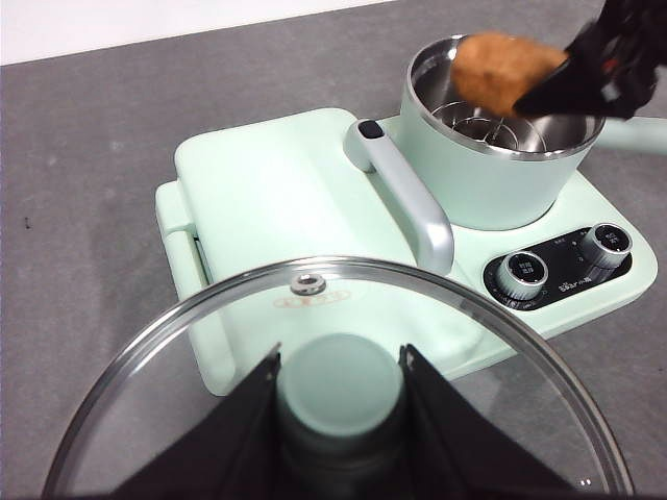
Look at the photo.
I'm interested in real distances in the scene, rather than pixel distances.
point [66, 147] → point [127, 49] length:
20 centimetres.
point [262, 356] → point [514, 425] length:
9 centimetres.
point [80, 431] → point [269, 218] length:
23 centimetres.
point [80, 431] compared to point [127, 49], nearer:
Point [80, 431].
